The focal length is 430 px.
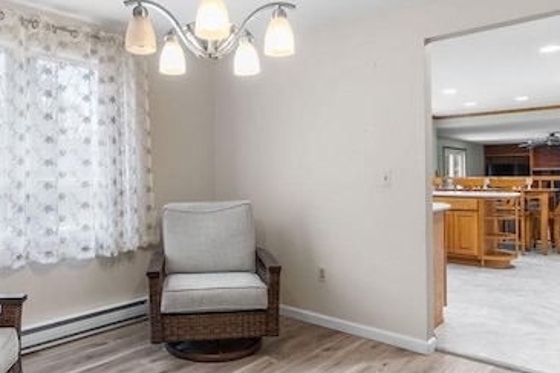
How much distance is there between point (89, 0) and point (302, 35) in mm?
1622

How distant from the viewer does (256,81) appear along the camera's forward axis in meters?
3.73

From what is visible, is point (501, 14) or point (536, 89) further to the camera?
point (536, 89)

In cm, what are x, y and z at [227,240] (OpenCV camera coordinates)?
(-41, 40, 318)

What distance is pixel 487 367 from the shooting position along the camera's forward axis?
278 cm

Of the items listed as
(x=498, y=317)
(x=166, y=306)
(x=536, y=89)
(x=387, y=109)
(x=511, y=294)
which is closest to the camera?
(x=166, y=306)

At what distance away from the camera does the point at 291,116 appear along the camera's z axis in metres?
3.55

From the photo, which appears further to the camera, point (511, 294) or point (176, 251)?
point (511, 294)

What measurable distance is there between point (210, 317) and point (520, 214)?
209 inches

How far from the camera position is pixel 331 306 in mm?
3393

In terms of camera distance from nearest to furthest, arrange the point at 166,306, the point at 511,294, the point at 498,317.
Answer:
1. the point at 166,306
2. the point at 498,317
3. the point at 511,294

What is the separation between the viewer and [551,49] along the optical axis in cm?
428

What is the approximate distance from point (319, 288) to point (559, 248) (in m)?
5.05

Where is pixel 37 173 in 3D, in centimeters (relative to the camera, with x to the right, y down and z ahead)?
(-165, -9, 273)

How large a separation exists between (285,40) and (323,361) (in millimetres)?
2005

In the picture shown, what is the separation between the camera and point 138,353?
9.03 feet

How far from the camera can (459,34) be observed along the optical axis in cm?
281

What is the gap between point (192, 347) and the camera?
2.90 m

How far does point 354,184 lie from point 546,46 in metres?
2.43

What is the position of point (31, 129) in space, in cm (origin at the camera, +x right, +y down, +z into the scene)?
(-167, -38, 268)

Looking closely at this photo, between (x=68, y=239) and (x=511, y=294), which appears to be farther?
(x=511, y=294)

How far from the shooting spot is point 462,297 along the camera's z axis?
4.29 meters

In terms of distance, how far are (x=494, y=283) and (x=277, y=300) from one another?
120 inches
